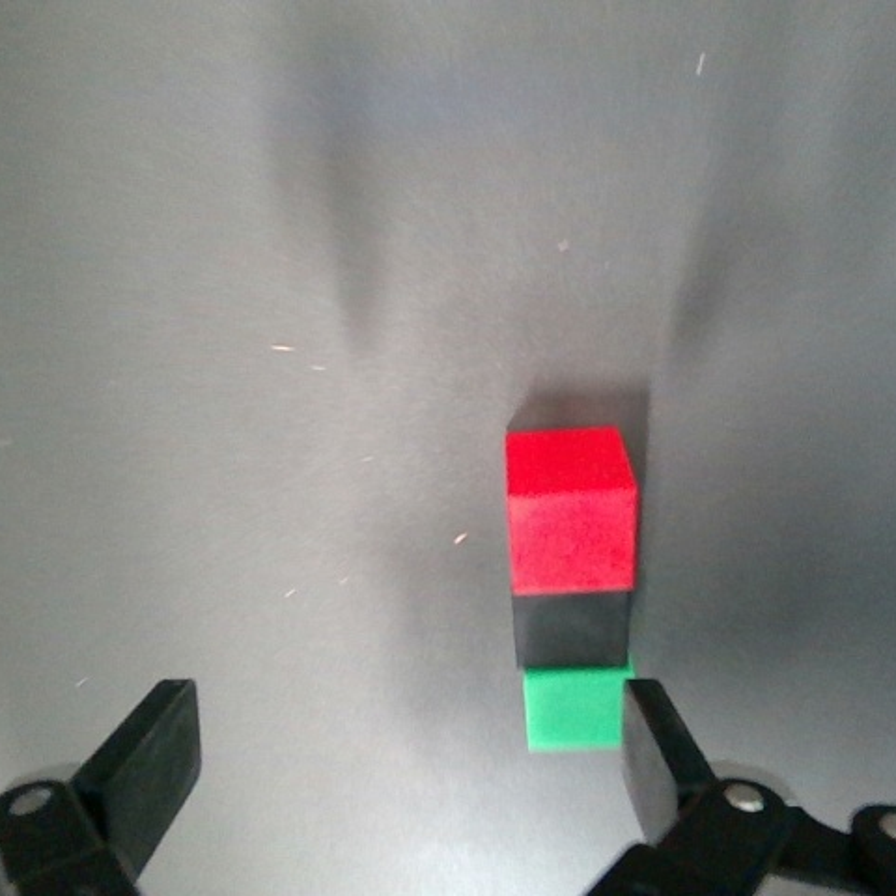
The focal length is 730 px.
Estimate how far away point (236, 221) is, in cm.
19.2
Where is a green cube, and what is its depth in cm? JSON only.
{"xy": [574, 704], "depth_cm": 21.4}
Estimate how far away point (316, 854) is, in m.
0.33
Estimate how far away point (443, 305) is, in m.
0.20
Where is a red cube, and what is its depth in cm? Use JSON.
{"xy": [570, 476], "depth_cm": 18.7}
